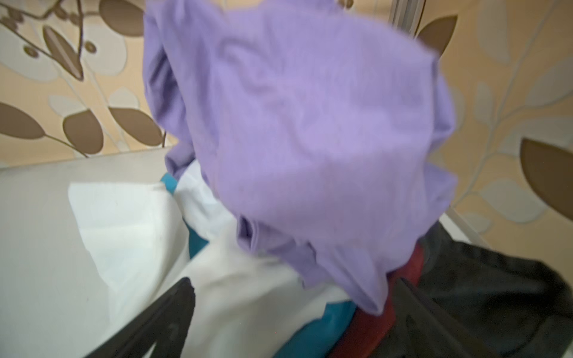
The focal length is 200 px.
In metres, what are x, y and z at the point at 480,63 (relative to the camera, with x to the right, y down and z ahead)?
(0.255, -0.139, 0.270)

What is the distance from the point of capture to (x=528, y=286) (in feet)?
0.48

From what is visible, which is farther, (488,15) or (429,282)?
(488,15)

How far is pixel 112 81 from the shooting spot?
1.188 feet

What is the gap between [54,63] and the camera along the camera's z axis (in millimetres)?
331

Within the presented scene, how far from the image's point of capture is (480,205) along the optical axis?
294 mm

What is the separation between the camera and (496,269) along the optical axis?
16.4 cm

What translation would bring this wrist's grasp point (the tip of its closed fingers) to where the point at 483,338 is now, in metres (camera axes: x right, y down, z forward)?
(0.133, 0.056, 0.044)

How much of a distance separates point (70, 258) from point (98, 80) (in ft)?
0.95

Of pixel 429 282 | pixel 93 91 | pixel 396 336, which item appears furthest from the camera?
pixel 93 91

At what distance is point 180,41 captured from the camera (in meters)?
0.10

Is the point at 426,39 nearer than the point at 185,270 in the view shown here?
No

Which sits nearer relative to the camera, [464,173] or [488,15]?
[488,15]

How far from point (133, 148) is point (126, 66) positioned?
5.58 inches

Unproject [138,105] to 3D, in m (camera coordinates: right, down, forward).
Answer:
(-0.299, -0.127, 0.392)

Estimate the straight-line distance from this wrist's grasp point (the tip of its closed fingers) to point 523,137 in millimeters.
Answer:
320

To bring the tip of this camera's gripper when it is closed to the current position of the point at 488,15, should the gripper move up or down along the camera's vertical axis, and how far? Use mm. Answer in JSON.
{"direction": "up", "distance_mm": 237}

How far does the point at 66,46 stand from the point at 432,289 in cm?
57.3

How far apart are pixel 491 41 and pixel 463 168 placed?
0.527ft

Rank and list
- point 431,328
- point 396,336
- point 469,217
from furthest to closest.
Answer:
point 469,217, point 396,336, point 431,328

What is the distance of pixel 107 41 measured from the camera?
1.081 ft

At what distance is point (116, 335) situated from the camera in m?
0.06

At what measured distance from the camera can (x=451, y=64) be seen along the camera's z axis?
310 mm

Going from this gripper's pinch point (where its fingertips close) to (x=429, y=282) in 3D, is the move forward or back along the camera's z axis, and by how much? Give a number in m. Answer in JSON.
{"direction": "forward", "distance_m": 0.070}

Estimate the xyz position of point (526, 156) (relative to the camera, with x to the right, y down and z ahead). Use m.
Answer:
(0.275, -0.020, 0.234)

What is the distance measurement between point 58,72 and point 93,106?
0.06 metres

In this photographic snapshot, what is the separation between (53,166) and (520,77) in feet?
2.33
